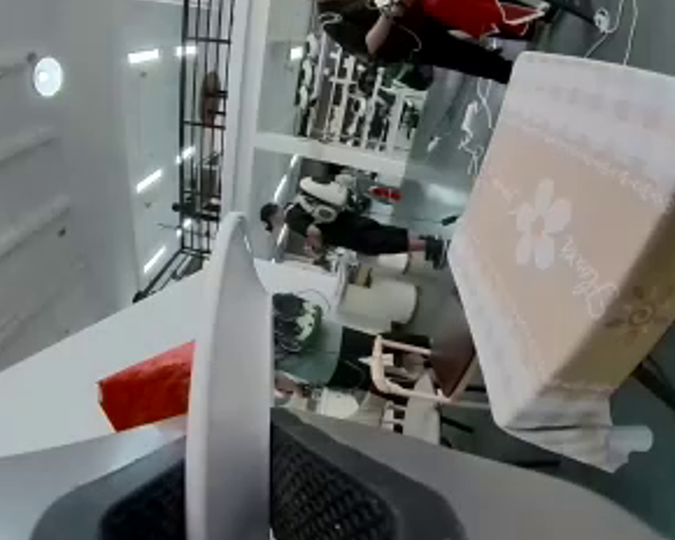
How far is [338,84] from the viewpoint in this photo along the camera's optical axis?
181.84 inches

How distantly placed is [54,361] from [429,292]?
3.245m

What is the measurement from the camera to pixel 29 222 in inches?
172.39

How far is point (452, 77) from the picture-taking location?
3438 millimetres

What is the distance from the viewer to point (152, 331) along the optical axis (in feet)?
9.182

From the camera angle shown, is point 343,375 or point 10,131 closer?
point 343,375

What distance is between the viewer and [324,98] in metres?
4.763

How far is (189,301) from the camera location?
321.5 centimetres

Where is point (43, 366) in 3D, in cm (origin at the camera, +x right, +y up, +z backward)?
(-230.3, -84.6, -216.7)

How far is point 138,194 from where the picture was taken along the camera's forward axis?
6.017 m

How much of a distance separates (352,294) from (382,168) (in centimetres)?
244.0

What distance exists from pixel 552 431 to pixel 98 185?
6.882m

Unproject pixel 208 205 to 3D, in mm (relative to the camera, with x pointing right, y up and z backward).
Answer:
(-2252, 1125, -5799)

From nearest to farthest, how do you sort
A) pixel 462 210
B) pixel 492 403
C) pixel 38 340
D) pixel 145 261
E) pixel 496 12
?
pixel 492 403 → pixel 496 12 → pixel 462 210 → pixel 38 340 → pixel 145 261

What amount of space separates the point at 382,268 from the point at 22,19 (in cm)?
596.9

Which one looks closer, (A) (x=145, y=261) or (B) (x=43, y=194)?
(B) (x=43, y=194)

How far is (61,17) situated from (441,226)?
6.235m

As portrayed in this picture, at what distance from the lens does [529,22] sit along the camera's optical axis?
1.206 metres

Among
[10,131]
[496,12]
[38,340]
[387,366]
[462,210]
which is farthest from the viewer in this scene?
[38,340]

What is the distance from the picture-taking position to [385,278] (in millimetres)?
3444

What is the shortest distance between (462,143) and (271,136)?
2860 mm

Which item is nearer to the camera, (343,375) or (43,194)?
(343,375)

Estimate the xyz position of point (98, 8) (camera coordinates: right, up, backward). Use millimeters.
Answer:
(-3447, 3994, -3655)
